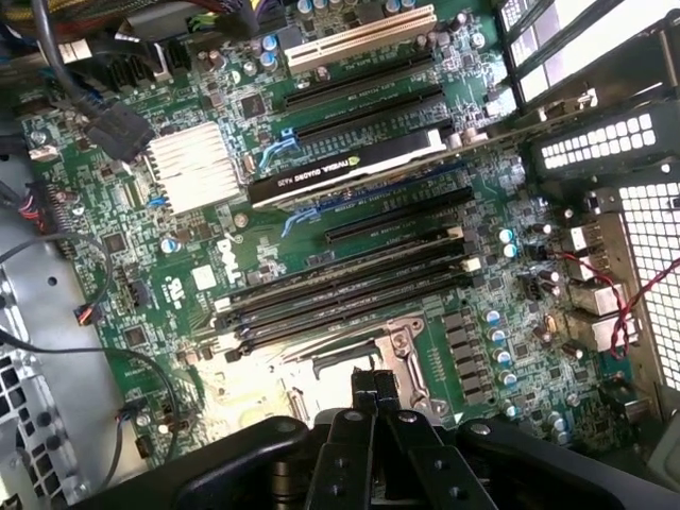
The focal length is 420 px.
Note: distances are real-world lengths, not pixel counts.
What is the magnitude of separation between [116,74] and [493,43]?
0.220 m

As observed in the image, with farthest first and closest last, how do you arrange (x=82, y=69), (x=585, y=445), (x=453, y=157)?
(x=585, y=445) → (x=82, y=69) → (x=453, y=157)

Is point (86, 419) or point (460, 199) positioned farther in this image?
point (86, 419)

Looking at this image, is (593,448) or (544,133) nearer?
(544,133)

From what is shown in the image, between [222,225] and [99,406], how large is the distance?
0.503 ft

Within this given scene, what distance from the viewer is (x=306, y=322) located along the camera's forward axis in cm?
25.8

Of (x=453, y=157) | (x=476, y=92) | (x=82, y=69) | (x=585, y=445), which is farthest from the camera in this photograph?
(x=585, y=445)

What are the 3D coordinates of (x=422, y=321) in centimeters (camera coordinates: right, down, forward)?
(5.1, 3.8, 25.8)

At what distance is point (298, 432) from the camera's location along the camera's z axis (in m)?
0.099

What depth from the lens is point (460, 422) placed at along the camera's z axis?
266 mm

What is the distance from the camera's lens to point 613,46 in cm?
16.4

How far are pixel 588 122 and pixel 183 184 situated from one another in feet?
0.698

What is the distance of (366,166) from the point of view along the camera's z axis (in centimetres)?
18.1

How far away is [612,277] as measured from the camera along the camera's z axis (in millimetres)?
240

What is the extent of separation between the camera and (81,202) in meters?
0.251

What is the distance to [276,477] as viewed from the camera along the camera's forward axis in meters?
0.095

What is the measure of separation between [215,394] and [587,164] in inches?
9.73

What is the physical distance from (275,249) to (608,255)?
19.4 cm

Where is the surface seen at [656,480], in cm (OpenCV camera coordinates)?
(16.6, 11.6, 21.7)

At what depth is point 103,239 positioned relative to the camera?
254mm

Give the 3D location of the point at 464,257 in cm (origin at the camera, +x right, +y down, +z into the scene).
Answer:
(7.4, -0.1, 24.8)

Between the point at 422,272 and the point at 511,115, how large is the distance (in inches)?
4.25
